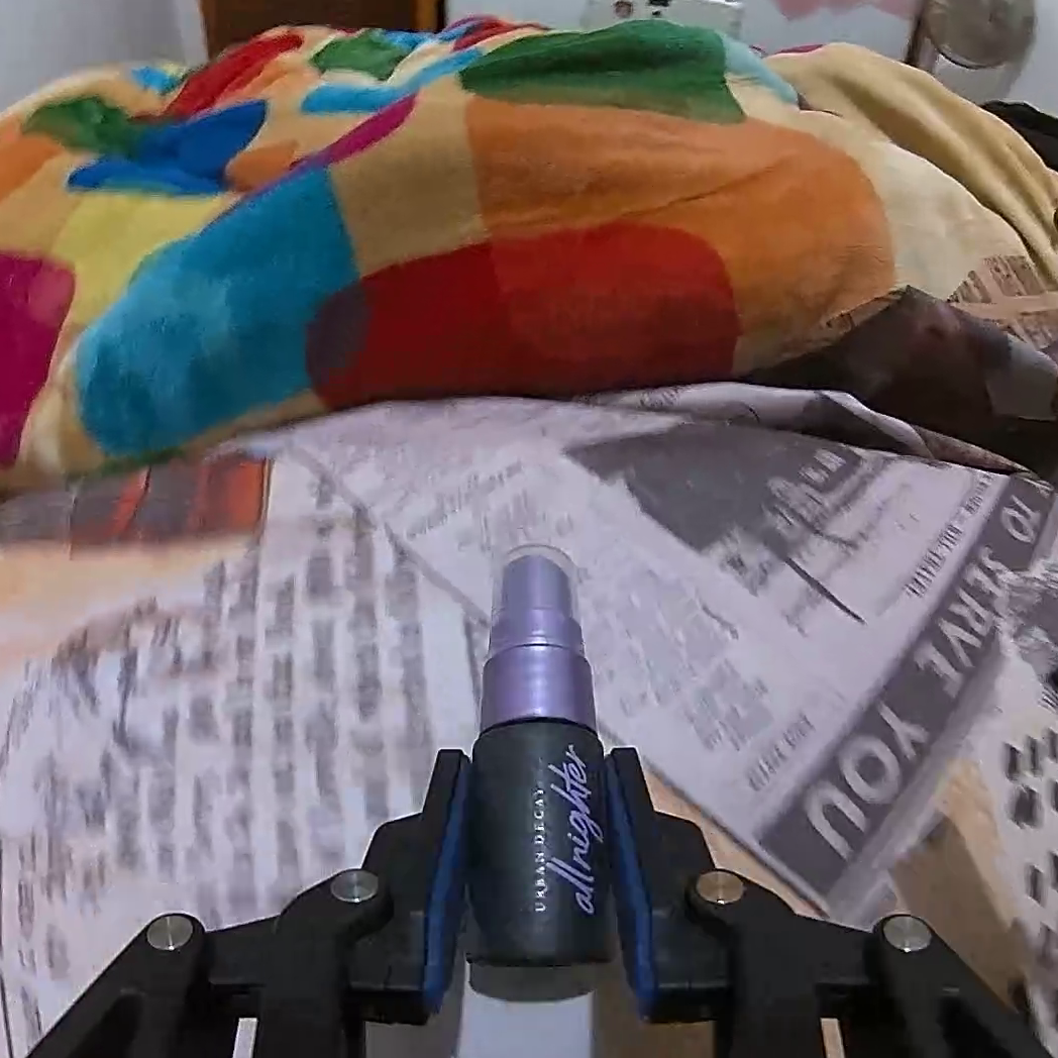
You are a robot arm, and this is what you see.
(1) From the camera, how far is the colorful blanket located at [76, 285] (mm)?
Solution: Approximately 238 mm.
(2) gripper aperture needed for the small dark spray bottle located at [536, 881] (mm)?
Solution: Approximately 23 mm.
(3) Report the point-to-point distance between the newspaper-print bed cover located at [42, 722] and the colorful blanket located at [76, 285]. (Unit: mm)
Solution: Approximately 272 mm.
